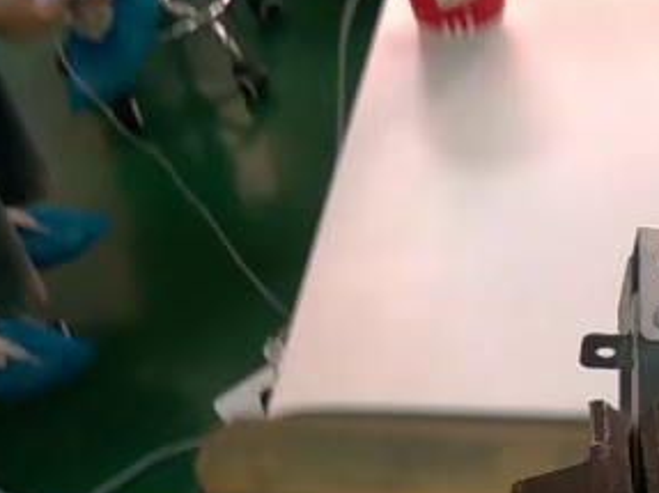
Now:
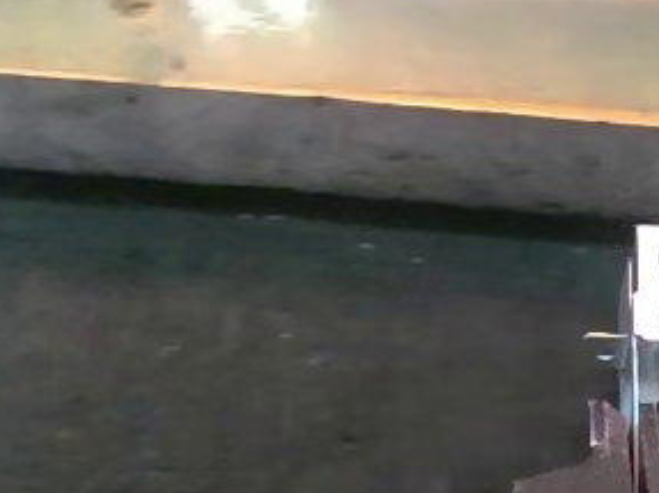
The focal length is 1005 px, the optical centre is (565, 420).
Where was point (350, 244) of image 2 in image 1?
out of view
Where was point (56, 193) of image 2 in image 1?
out of view
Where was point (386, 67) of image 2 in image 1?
out of view
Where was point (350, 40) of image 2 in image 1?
out of view
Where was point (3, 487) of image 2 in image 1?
out of view
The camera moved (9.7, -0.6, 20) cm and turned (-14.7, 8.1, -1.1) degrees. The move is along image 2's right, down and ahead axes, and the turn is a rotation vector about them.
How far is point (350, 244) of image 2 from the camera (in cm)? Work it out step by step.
In image 1: out of view, so can't triangulate
Depth ≈ 18.0 cm
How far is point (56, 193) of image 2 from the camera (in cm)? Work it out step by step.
In image 1: out of view, so can't triangulate
Depth ≈ 17.8 cm
